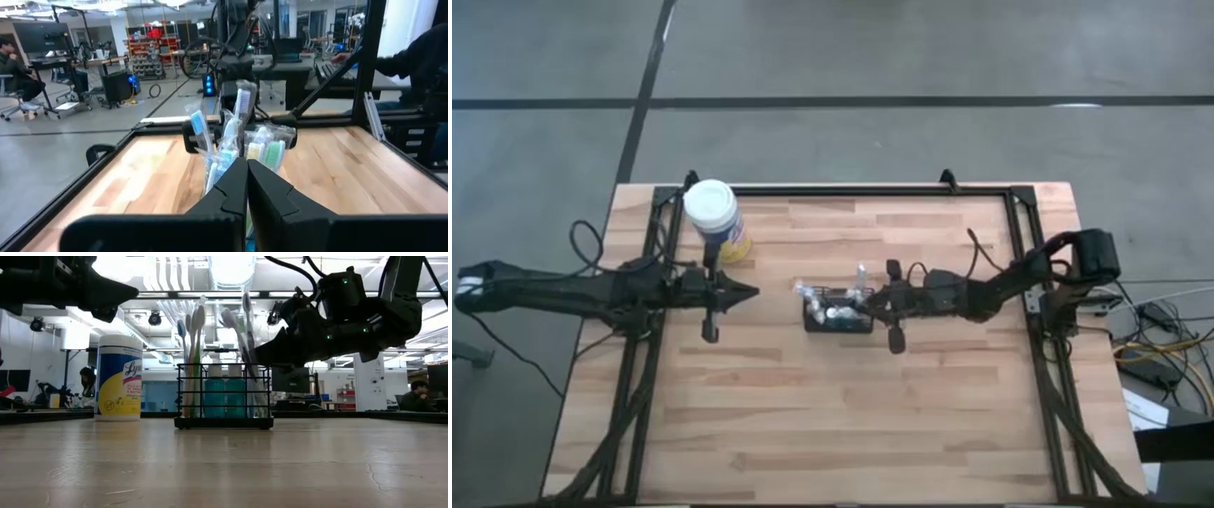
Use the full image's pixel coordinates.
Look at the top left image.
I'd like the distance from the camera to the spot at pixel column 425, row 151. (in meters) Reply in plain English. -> The spot at pixel column 425, row 151 sits 0.746 metres from the camera.
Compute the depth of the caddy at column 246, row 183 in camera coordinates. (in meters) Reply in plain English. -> The caddy at column 246, row 183 appears at a camera distance of 0.081 metres.
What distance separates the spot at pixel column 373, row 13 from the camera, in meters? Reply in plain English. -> The spot at pixel column 373, row 13 sits 0.613 metres from the camera.
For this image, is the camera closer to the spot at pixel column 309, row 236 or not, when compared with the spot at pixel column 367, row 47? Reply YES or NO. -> YES
